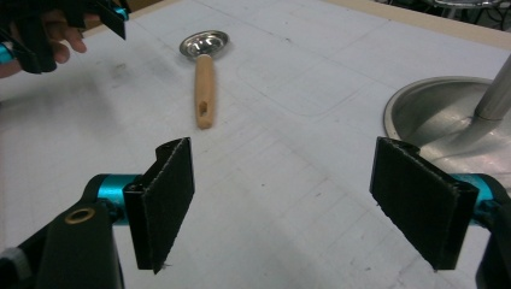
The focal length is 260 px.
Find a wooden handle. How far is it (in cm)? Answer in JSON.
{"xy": [205, 72], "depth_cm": 31.4}
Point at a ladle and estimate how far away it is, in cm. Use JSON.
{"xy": [206, 42], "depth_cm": 38.3}
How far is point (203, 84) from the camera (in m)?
0.30
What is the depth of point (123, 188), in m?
0.07
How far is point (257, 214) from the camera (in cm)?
19.8
